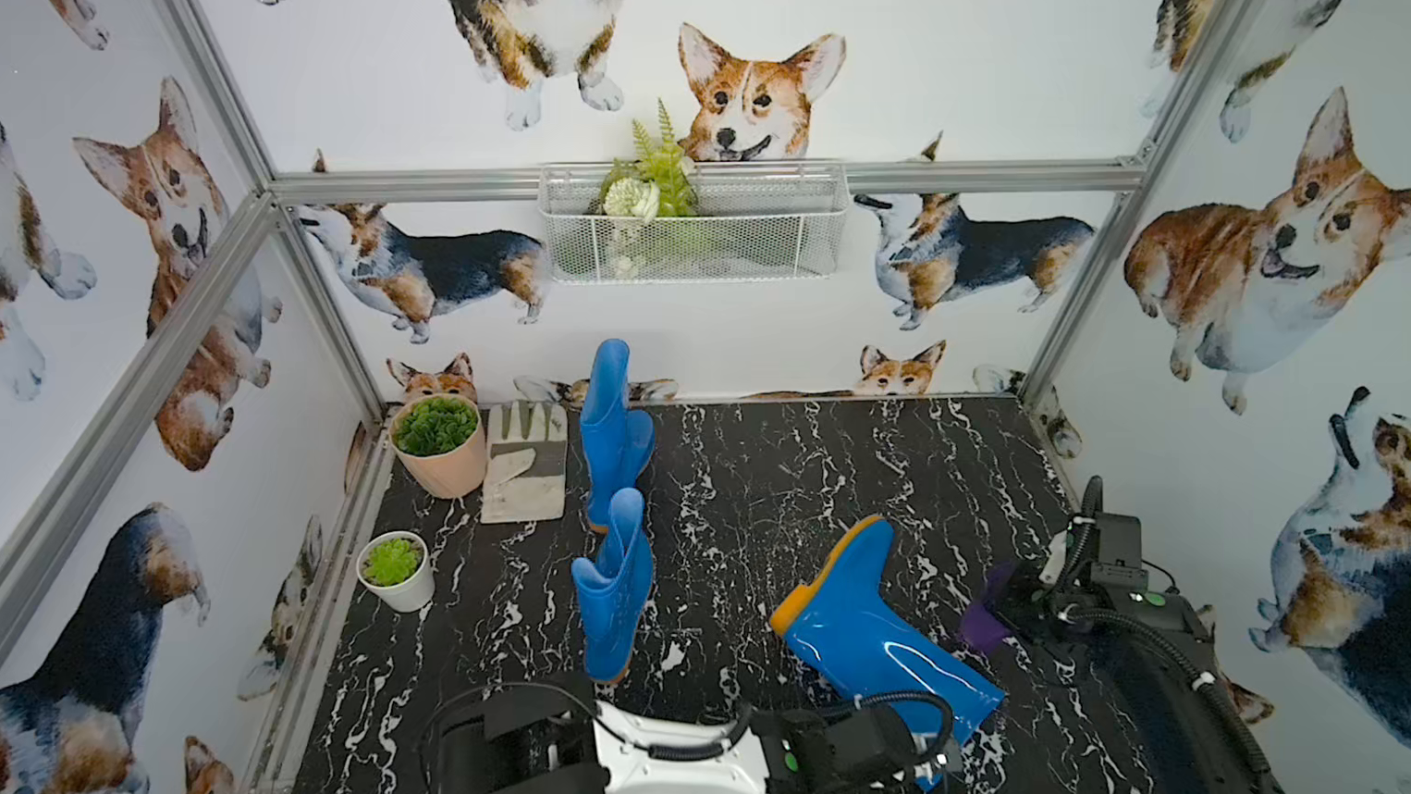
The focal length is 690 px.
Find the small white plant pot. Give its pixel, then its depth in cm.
(395, 564), 91.3 cm
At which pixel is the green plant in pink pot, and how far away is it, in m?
(425, 428), 1.040 m
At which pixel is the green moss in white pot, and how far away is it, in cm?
(393, 561), 91.0 cm
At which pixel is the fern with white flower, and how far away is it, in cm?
(656, 181), 83.6 cm
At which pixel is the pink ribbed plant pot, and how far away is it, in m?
(439, 440), 1.043 m
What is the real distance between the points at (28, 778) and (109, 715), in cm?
8.7
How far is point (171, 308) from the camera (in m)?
0.761
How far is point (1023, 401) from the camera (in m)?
1.261
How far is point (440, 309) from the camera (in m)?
1.121
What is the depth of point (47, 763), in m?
0.601
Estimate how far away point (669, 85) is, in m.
0.874
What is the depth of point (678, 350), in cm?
120.5
